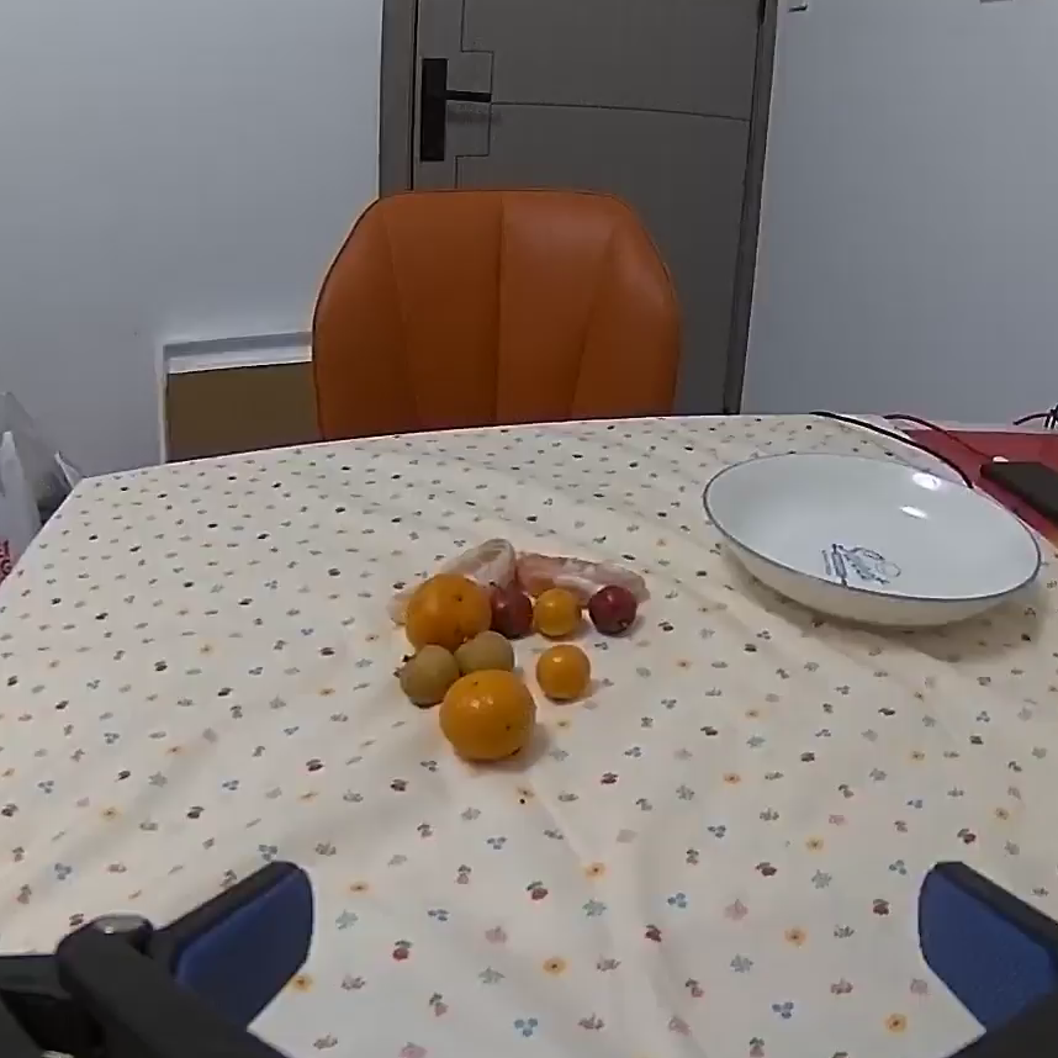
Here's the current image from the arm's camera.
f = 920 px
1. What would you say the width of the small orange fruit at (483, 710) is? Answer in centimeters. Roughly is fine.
4 cm.
